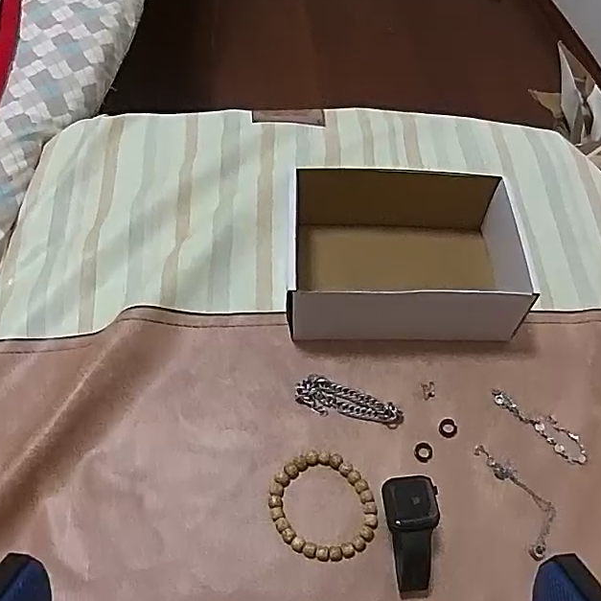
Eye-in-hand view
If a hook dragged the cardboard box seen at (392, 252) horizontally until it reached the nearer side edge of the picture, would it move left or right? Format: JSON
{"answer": "right"}
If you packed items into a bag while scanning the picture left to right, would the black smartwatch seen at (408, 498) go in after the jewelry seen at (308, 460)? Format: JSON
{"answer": "yes"}
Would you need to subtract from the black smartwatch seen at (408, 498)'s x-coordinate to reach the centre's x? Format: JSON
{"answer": "yes"}
